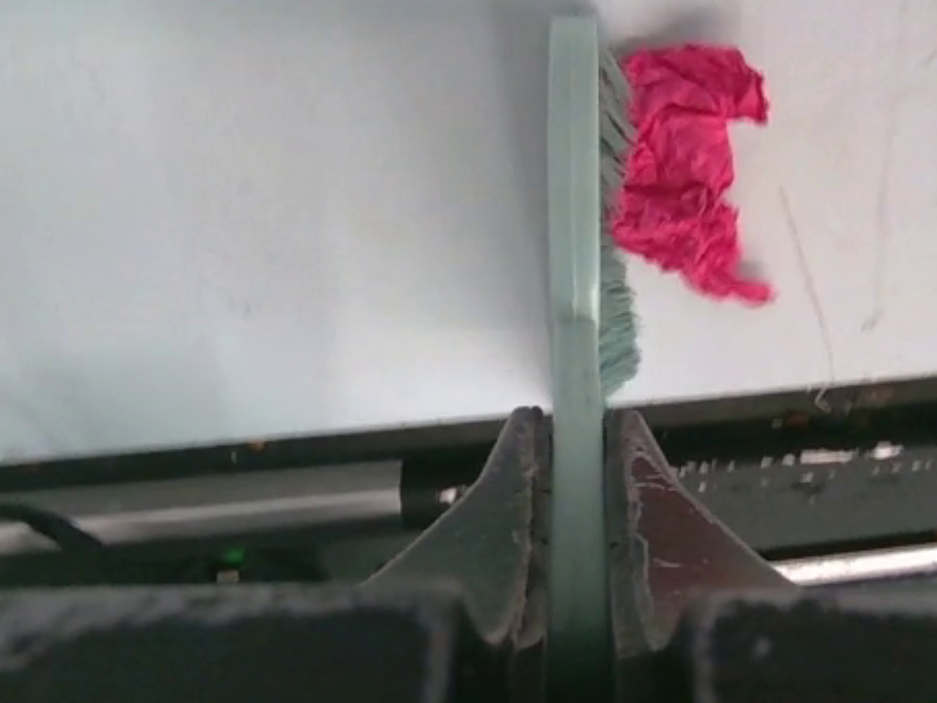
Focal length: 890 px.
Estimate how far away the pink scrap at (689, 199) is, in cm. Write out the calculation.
Actual size ≈ 7.4 cm
Edges: (684, 46), (692, 285)
Size in the image = √((692 − 684)² + (285 − 46)²) = 239 px
Distance = focal length × actual size / size in the image = 890 × 7.4 / 239 = 27.6 cm
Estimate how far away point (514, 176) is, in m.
0.271
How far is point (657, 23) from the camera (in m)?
0.259
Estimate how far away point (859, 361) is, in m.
0.315
